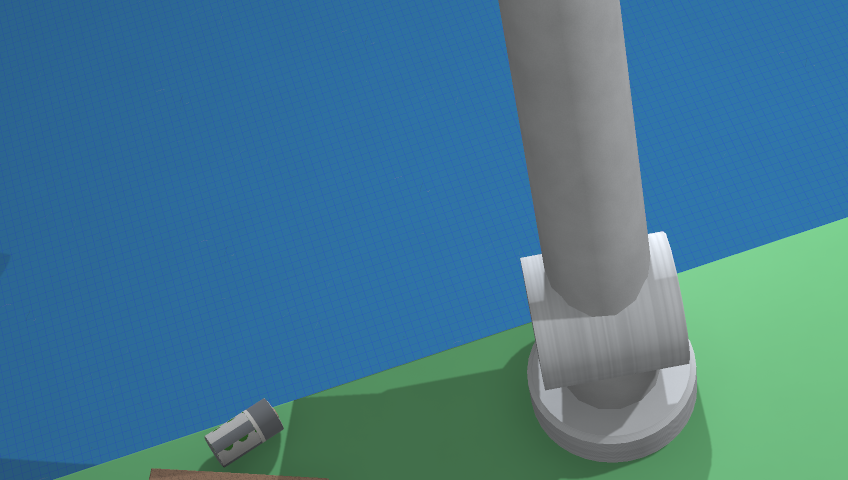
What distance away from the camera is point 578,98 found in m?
1.140

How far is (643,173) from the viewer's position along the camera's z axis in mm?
2264

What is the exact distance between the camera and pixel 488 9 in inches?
95.59

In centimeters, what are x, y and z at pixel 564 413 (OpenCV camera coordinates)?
(9.5, 11.7, 134.8)

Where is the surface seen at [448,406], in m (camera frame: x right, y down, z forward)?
(0.017, 0.117, 1.404)

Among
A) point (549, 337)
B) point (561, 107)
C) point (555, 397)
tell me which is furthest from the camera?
point (555, 397)

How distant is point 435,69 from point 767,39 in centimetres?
39.3

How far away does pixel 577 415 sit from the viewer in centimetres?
134.6

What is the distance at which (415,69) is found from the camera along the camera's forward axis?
2392 millimetres

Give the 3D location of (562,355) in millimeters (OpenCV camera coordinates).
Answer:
(88, 73, 1266)

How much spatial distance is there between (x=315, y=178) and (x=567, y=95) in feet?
3.947

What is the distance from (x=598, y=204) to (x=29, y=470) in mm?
1133

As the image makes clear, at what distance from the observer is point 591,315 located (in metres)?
1.259

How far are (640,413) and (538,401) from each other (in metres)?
0.070

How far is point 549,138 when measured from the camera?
3.823ft

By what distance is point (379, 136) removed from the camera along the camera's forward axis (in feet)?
7.691

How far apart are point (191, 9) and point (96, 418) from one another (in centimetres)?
57.7

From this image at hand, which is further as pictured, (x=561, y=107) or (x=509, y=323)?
(x=509, y=323)

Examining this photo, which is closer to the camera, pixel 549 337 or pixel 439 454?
pixel 549 337

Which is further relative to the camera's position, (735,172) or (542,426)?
(735,172)

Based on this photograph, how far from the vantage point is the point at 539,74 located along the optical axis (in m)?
1.133

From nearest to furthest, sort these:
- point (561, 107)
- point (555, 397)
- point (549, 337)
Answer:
point (561, 107)
point (549, 337)
point (555, 397)

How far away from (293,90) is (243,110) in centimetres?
6.5
